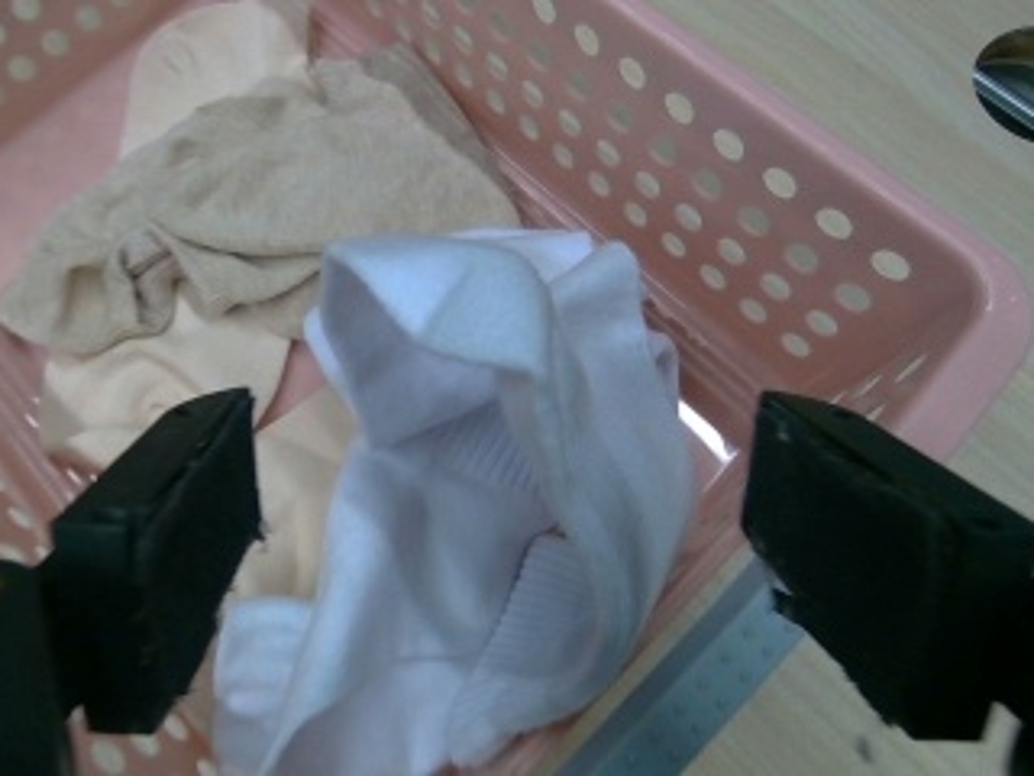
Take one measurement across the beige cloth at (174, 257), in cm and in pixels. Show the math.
Actual size ~ 16.2 cm
Edges: (21, 335), (460, 115)
Size in the image = sqrt((460 - 21)**2 + (335 - 115)**2) = 491 px
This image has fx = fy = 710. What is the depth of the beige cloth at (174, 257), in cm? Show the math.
Distance from the camera = focal length * actual size / size in the image = 710 * 16.2 / 491 = 23.4 cm
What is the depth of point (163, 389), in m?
0.225
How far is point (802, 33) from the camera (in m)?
0.255
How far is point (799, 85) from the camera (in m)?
0.249
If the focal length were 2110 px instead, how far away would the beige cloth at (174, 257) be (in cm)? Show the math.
Distance from the camera = focal length * actual size / size in the image = 2110 * 16.2 / 491 = 69.6 cm
